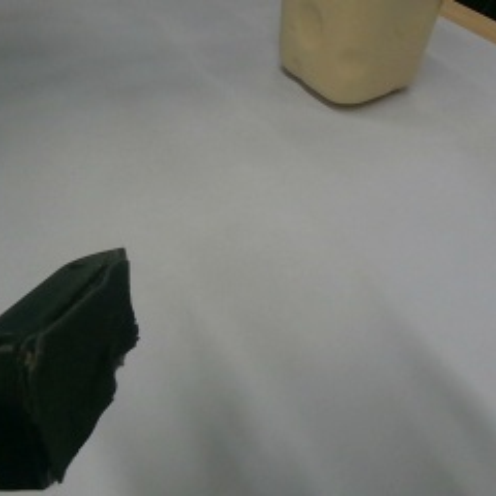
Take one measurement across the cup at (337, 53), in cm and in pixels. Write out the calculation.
Physical size: about 9.8 cm
Opposite edges: (280, 53), (422, 53)
Size in pixels = 422 - 280 = 142 px
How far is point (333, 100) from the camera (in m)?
0.302
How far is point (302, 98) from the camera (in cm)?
31.4
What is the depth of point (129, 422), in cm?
16.2
